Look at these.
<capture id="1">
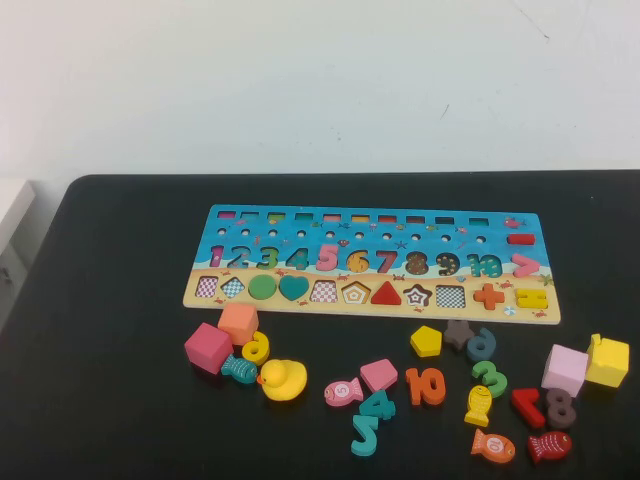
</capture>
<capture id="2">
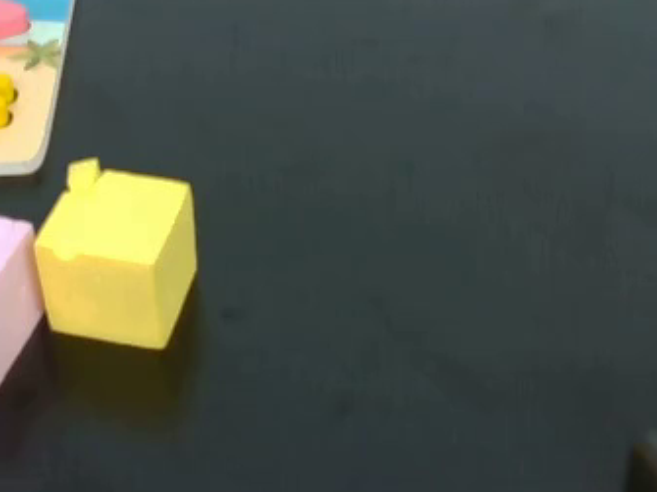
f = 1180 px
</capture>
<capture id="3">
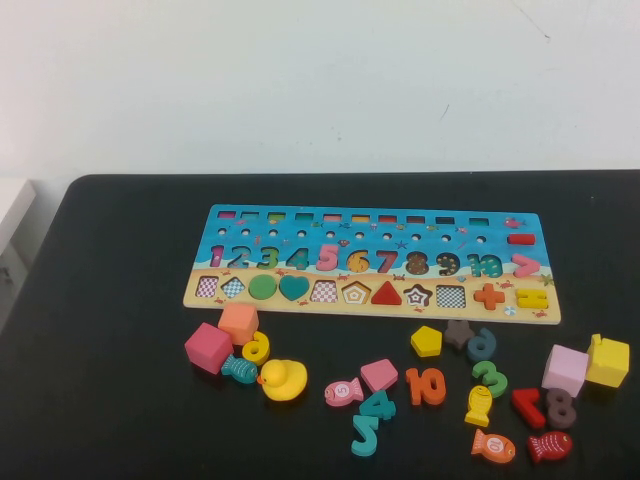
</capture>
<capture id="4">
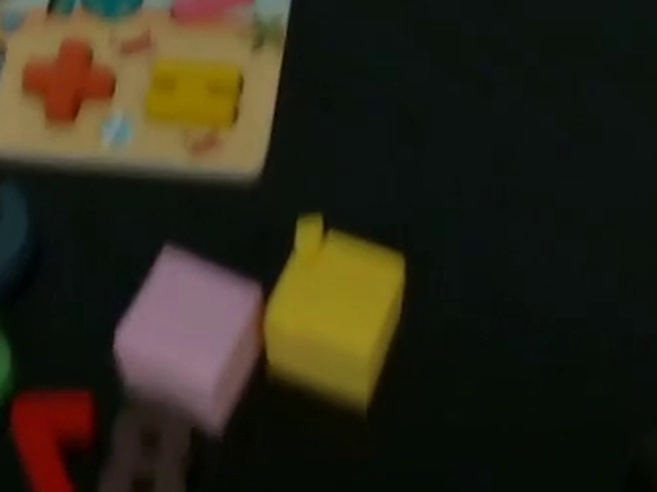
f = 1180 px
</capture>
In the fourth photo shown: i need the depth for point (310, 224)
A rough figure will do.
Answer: about 40 centimeters
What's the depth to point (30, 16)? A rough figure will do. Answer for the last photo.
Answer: about 49 centimeters
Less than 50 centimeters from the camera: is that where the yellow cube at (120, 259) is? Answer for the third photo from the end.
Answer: yes
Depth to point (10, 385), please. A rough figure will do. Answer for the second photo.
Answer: about 34 centimeters
